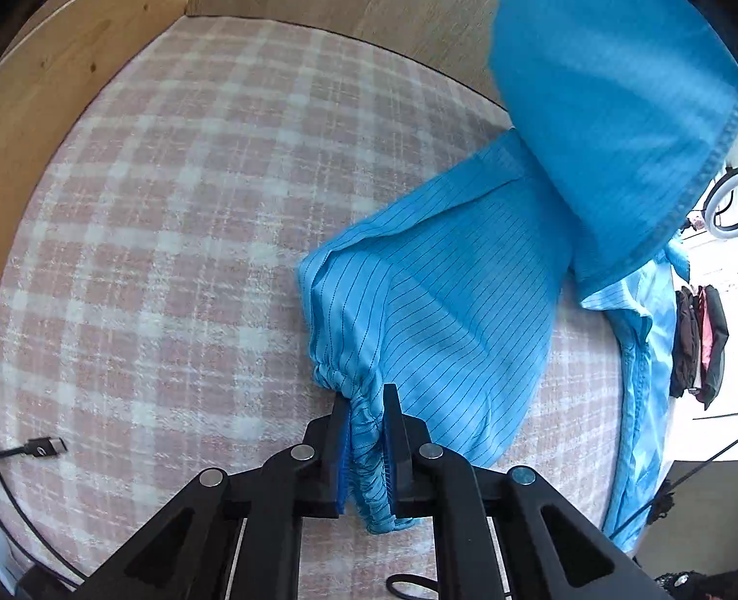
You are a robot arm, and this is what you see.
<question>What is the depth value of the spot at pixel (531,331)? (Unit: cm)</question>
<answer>15.7</answer>
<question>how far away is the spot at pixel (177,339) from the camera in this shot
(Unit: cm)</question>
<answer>9.5</answer>
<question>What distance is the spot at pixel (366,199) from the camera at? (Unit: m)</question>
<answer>0.142</answer>
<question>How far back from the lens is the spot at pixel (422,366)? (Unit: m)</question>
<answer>0.126</answer>
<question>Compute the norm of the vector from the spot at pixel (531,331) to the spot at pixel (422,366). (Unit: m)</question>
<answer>0.079</answer>
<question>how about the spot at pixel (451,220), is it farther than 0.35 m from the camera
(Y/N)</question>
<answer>N.</answer>
